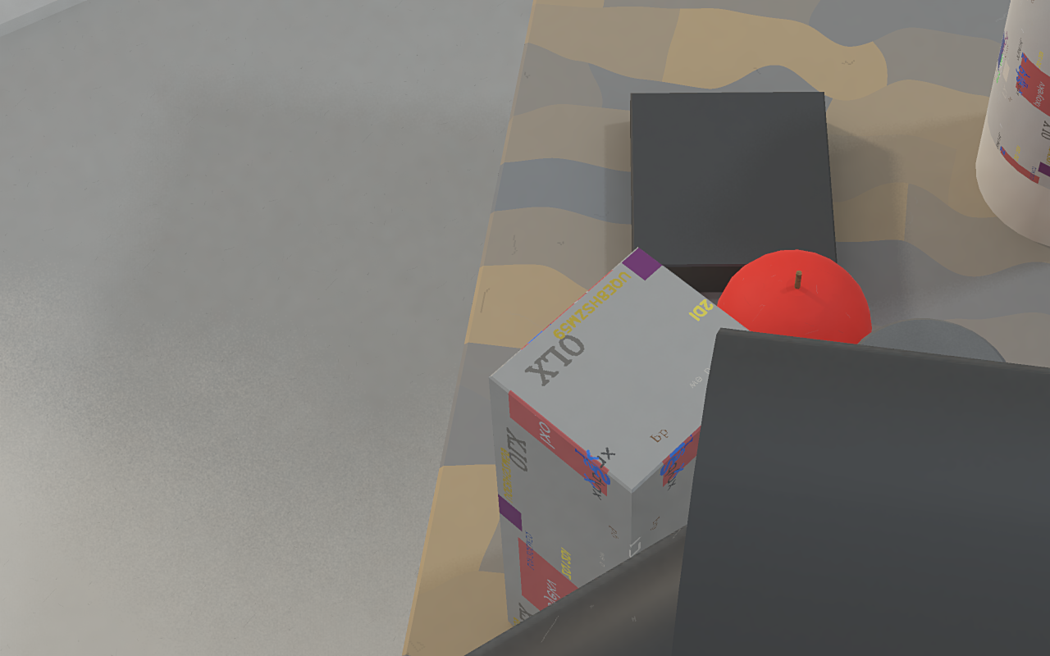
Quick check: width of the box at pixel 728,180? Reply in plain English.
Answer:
Around 92 millimetres across.
